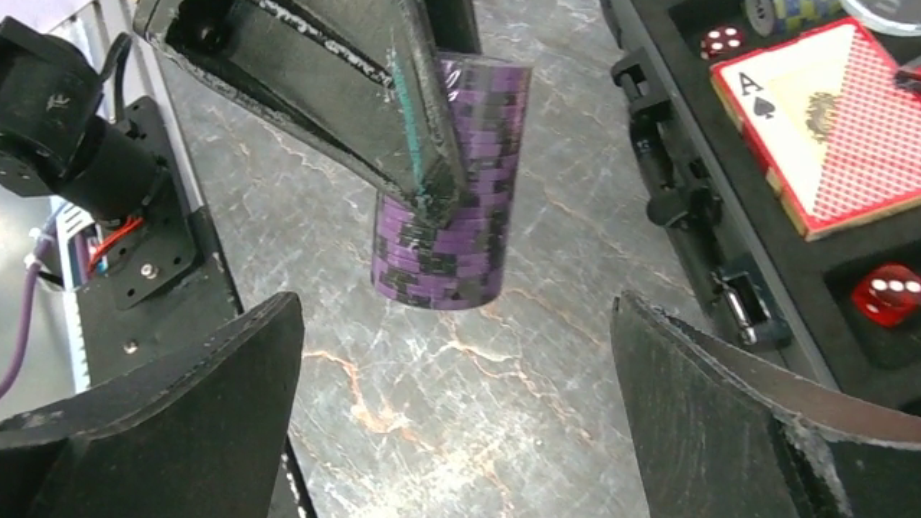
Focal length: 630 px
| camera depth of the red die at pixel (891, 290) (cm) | 22.8 |
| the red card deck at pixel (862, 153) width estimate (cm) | 6.6 |
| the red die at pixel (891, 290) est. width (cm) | 2.2 |
